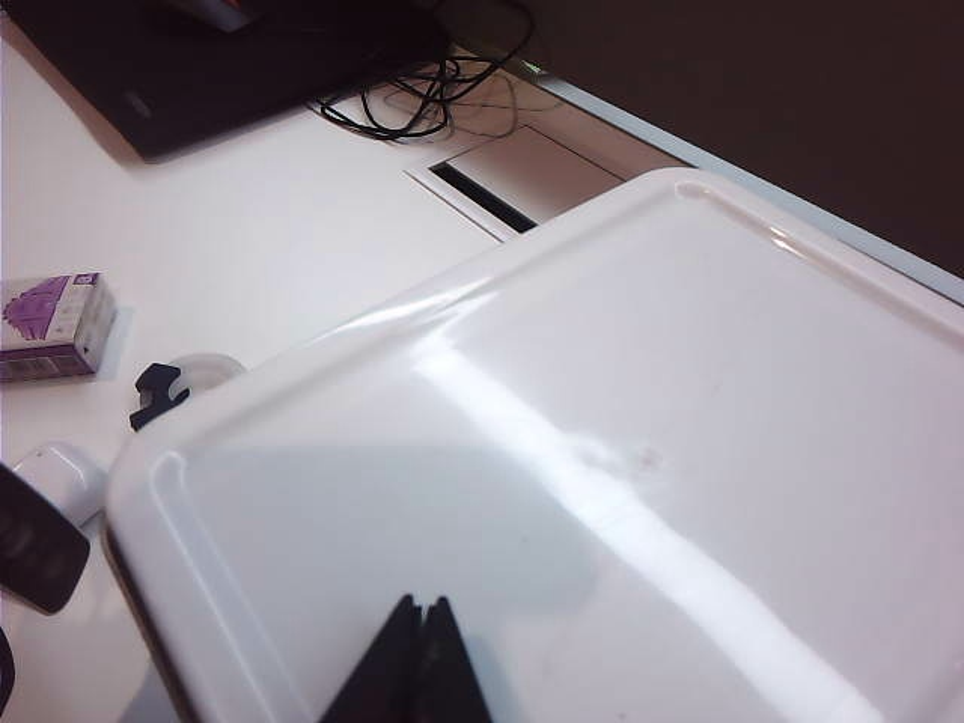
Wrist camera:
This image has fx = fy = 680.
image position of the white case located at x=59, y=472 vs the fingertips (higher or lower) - Higher.
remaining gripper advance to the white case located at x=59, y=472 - 6.2 in.
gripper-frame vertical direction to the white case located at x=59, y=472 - Down.
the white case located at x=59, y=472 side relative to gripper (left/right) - Left.
